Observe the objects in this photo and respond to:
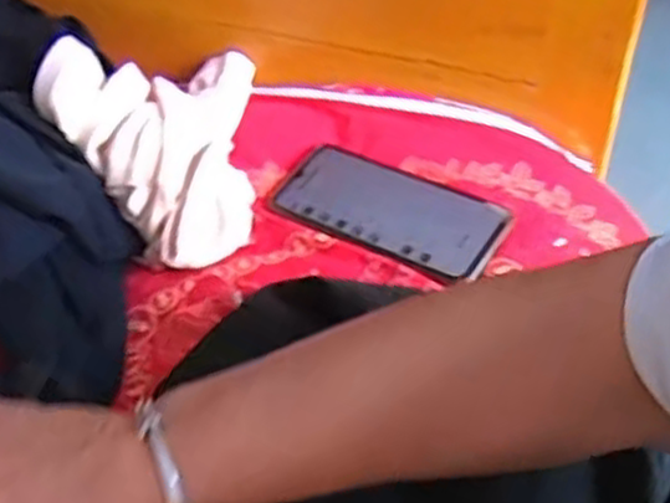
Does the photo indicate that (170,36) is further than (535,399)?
Yes

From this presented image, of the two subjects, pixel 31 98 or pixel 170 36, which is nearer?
pixel 31 98

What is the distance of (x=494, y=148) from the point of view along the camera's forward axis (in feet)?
2.139

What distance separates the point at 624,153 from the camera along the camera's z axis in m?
1.447

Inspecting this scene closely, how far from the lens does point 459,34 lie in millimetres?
636

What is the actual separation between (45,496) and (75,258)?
305 mm

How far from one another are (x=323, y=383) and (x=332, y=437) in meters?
0.021

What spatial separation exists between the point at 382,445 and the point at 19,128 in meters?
0.420

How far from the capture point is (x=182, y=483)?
0.330 meters

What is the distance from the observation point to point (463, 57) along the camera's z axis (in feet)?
2.129

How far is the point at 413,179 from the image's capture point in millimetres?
642

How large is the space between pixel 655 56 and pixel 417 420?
1415 mm

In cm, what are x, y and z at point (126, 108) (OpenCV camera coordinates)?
(-15.4, -10.5, 65.5)

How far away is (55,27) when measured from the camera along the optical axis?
737 millimetres

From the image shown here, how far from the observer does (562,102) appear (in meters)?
0.648

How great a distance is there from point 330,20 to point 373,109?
0.240 feet

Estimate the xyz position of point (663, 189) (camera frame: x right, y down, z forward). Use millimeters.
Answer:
(510, -96, 1422)

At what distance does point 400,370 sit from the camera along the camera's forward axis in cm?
34.0

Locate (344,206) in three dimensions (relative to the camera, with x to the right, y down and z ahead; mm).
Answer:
(7, -31, 632)

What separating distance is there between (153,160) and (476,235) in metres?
0.231

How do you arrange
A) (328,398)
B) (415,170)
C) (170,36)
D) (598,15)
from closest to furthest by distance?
1. (328,398)
2. (598,15)
3. (415,170)
4. (170,36)

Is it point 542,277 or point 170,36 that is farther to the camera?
point 170,36

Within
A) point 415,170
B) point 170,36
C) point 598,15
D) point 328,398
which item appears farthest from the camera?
point 170,36
